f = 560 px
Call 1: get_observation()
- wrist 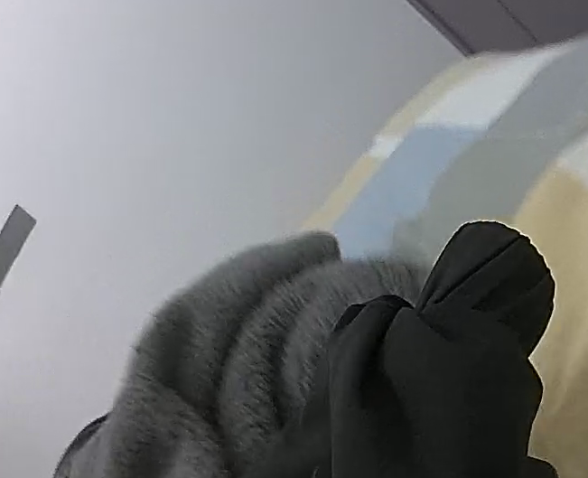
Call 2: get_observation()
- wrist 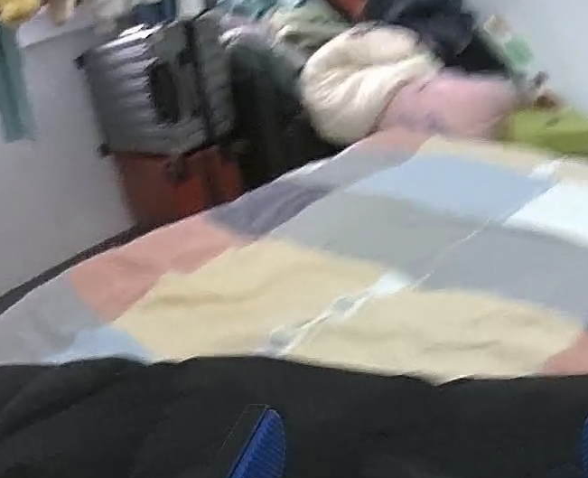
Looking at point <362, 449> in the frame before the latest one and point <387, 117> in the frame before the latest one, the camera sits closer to point <362, 449> in the frame before the latest one.
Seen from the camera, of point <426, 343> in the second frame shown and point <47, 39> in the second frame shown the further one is point <47, 39> in the second frame shown.
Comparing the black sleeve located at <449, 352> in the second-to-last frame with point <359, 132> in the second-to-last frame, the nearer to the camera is the black sleeve located at <449, 352> in the second-to-last frame.
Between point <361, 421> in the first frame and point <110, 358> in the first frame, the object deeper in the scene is point <110, 358> in the first frame.
